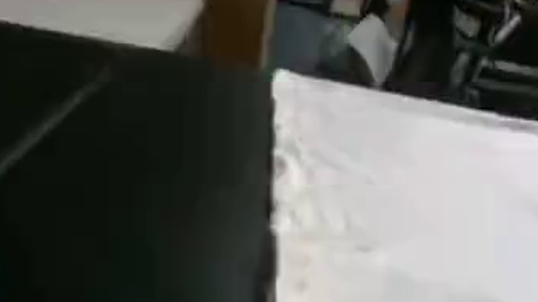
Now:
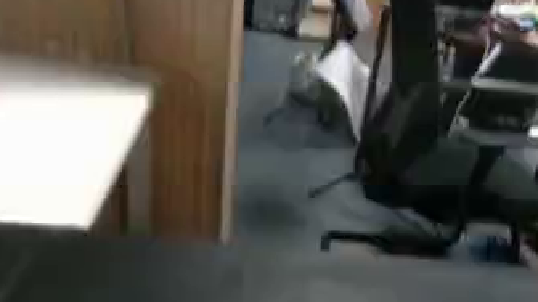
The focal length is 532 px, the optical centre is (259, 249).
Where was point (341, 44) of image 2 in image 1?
[371, 16]
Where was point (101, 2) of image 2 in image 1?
out of view
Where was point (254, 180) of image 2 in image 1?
hidden
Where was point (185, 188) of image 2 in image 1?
hidden
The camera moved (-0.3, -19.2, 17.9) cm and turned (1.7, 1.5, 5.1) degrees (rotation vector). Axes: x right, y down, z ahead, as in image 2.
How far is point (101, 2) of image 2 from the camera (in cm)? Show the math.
Match in image 1: out of view, so can't triangulate
Depth ≈ 107.4 cm
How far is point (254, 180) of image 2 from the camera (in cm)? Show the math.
Match in image 1: hidden, so can't triangulate
Depth ≈ 263.7 cm
